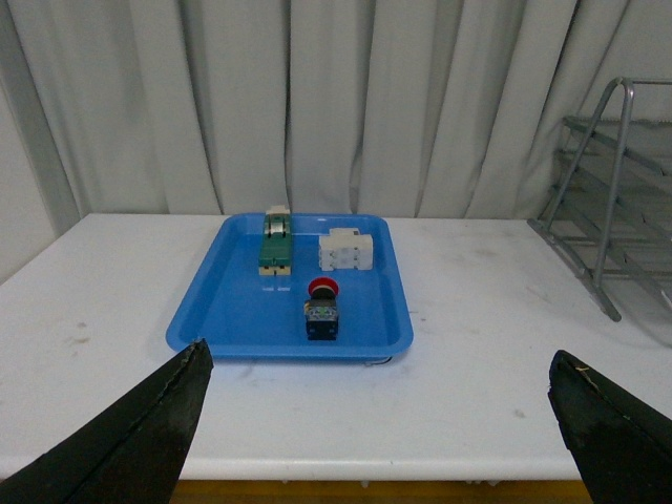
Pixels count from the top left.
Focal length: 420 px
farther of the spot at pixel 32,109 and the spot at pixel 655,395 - The spot at pixel 32,109
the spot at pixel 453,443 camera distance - 0.373 m
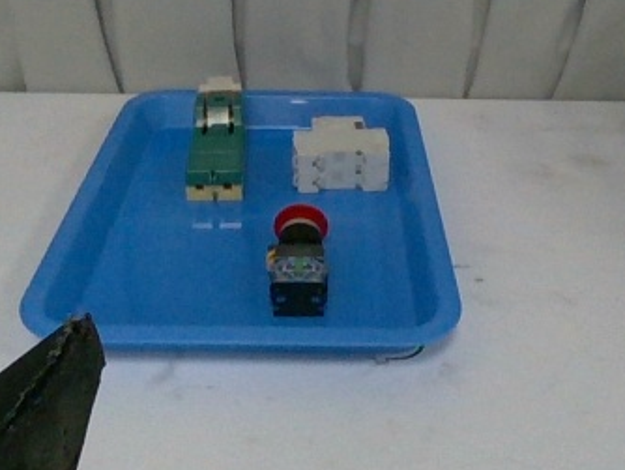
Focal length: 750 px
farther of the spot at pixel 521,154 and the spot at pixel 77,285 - The spot at pixel 521,154
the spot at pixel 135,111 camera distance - 0.660 m
